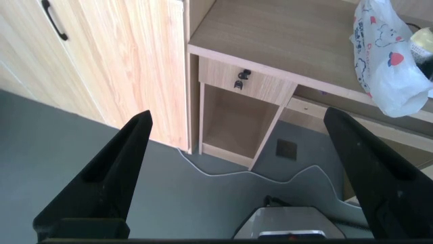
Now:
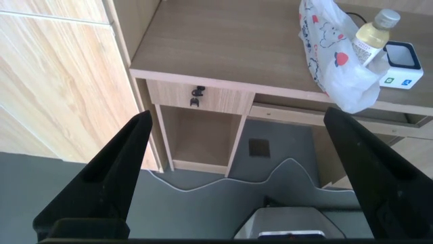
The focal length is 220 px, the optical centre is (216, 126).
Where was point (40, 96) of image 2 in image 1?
[105, 60]
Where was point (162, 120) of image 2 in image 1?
[203, 100]
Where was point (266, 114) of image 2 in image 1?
[304, 108]
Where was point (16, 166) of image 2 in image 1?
[67, 123]
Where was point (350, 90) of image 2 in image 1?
[395, 91]
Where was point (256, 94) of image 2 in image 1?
[298, 86]
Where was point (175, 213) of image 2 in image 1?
[196, 193]
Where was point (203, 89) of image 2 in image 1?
[249, 73]
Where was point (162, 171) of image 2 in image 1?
[190, 153]
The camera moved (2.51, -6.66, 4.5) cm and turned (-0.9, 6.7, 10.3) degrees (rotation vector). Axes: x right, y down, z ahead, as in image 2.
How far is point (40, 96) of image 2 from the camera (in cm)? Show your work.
In image 1: (105, 60)
Lens distortion: small
With the camera's turn undone = (105, 60) rotated by (0.9, -6.7, -10.3) degrees = (59, 76)
Parallax in y = 76 - 96 = -20 px
Pixels from centre = 76 - 126 = -50 px
Depth = (focal length · move down - pixels from centre · move ahead) / parallax = (220 · (-6.66) - (-50) · 4.5) / (-20) = (-1465.2 - (-225)) / (-20) = -1240.2 / (-20) = 62.0 cm
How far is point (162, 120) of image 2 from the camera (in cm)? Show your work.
In image 1: (203, 100)
Lens distortion: small
With the camera's turn undone = (203, 100) rotated by (0.9, -6.7, -10.3) degrees = (172, 101)
Parallax in y = 101 - 120 = -19 px
Pixels from centre = 101 - 126 = -25 px
Depth = (focal length · move down - pixels from centre · move ahead) / parallax = (220 · (-6.66) - (-25) · 4.5) / (-19) = (-1465.2 - (-112.5)) / (-19) = -1352.7 / (-19) = 71.2 cm
